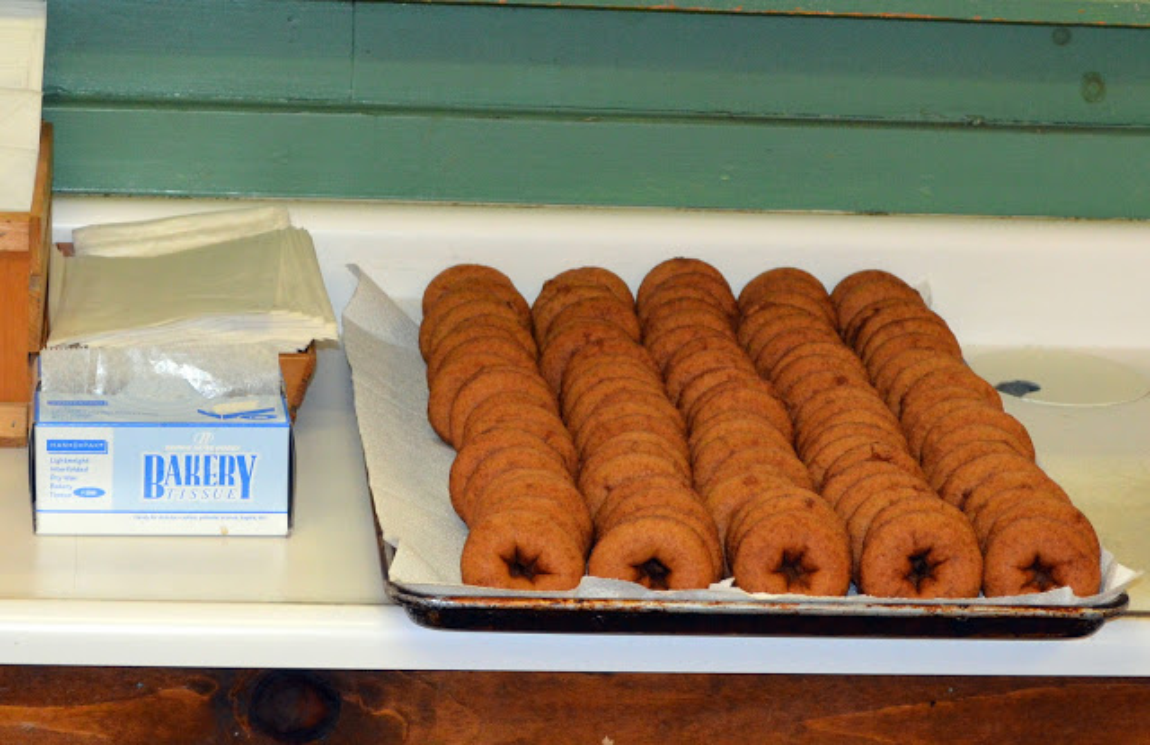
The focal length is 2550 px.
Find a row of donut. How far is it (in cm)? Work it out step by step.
Pixel: (739, 438)
Edges: (663, 262), (807, 593)
Size in pixels = √((807 - 663)² + (593 - 262)²) = 361 px
True size ≈ 24.8 cm
Depth = focal length · true size / size in pixels = 2550 · 24.8 / 361 = 175.2 cm
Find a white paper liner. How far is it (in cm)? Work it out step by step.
Pixel: (430, 462)
Edges: (360, 429), (1114, 596)
Size in pixels = √((1114 - 360)² + (596 - 429)²) = 772 px
True size ≈ 54.7 cm
Depth = focal length · true size / size in pixels = 2550 · 54.7 / 772 = 180.7 cm
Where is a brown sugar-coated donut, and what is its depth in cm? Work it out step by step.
Pixel: (662, 505)
Edges: (611, 492), (717, 534)
Size in pixels = √((717 - 611)² + (534 - 492)²) = 114 px
True size ≈ 7.4 cm
Depth = focal length · true size / size in pixels = 2550 · 7.4 / 114 = 165.5 cm
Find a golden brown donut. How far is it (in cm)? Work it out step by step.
Pixel: (653, 553)
Edges: (592, 550), (710, 560)
Size in pixels = √((710 - 592)² + (560 - 550)²) = 118 px
True size ≈ 7.6 cm
Depth = focal length · true size / size in pixels = 2550 · 7.6 / 118 = 164.2 cm
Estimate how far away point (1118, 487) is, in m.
1.85
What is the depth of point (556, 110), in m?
2.06
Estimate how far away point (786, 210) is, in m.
2.11
